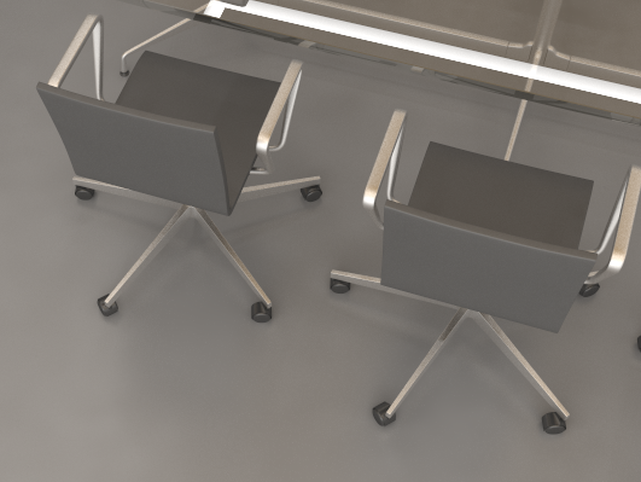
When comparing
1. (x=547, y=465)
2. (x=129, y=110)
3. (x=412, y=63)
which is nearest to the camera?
(x=129, y=110)

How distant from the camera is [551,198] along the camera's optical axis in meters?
2.65

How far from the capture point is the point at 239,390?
2.81m

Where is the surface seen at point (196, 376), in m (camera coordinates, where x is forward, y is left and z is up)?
(2.83, 0.33, -0.36)

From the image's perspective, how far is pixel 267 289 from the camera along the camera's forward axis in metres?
2.99

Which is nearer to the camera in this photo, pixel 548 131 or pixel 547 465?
pixel 547 465

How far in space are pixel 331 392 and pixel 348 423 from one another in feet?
0.33

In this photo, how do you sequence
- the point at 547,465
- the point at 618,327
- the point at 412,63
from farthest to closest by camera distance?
the point at 618,327
the point at 547,465
the point at 412,63

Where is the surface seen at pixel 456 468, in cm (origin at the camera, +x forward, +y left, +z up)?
(271, -34, -57)

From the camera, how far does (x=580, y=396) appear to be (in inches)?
111

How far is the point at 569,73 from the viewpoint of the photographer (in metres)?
2.48

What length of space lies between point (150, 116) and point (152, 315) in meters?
0.80

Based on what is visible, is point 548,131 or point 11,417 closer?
point 11,417

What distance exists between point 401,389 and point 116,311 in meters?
0.81

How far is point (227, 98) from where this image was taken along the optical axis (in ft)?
9.25

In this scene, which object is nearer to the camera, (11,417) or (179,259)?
(11,417)

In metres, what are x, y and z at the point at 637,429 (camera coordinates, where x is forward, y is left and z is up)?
(2.78, -0.80, -0.48)

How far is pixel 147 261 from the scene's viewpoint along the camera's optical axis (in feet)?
9.65

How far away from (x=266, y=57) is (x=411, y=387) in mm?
1280

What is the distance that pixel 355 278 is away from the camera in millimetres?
2917

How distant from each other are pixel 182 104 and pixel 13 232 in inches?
27.1

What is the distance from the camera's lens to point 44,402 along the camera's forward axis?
277cm

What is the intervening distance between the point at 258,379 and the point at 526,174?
2.83ft
